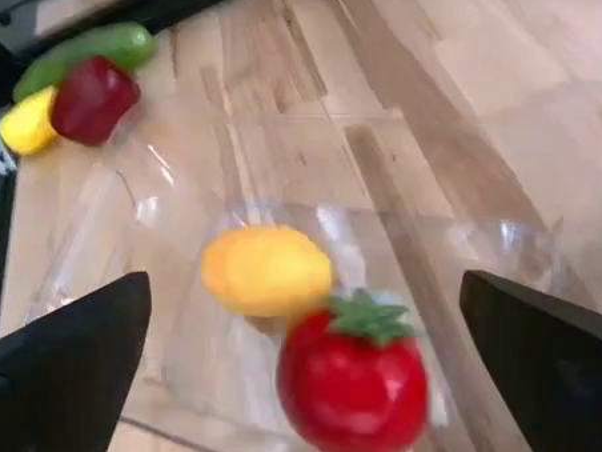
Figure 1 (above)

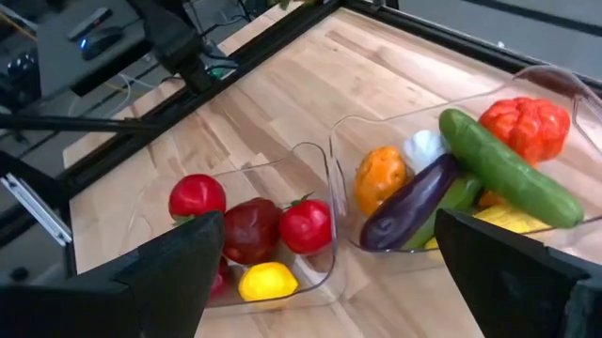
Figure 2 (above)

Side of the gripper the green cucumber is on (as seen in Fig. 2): right
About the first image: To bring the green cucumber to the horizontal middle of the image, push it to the right.
